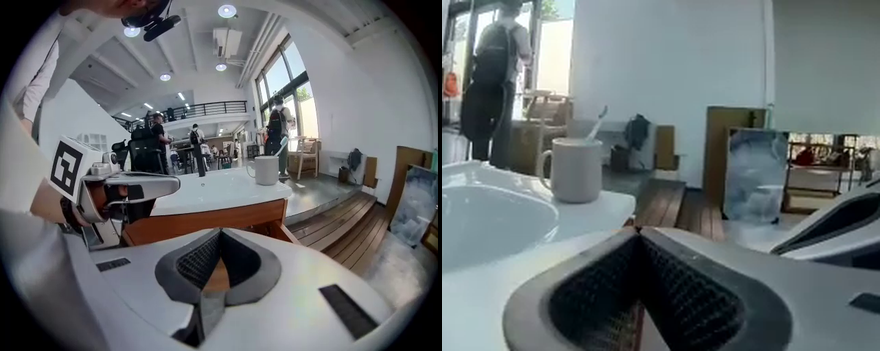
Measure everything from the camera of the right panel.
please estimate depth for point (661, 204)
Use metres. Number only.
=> 2.105
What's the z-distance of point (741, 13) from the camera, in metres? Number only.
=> 2.355
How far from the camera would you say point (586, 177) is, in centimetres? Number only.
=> 39.9
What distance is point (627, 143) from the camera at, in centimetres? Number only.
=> 265.1
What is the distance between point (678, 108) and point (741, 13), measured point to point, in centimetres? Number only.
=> 140.4
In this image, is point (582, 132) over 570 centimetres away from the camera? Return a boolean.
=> false
